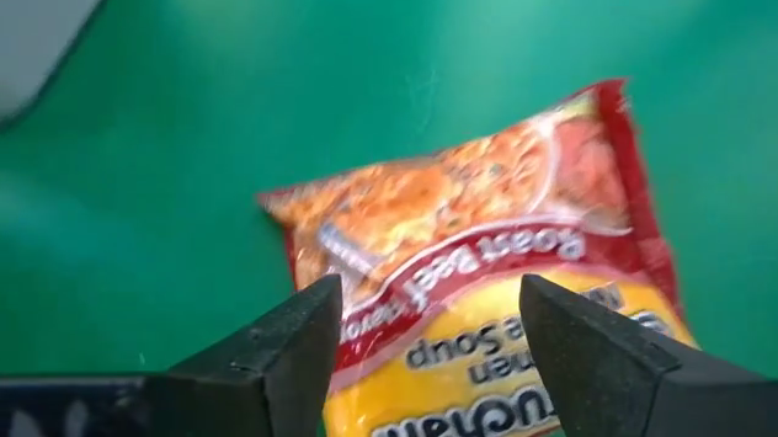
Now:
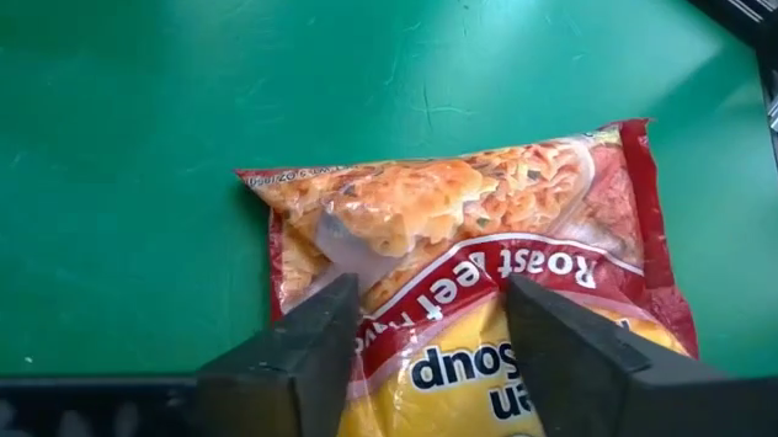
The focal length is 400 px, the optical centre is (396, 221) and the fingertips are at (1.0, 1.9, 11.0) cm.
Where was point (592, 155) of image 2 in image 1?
[559, 133]
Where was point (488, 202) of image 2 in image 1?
[457, 205]
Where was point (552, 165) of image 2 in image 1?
[514, 155]
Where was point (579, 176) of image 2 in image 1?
[543, 157]
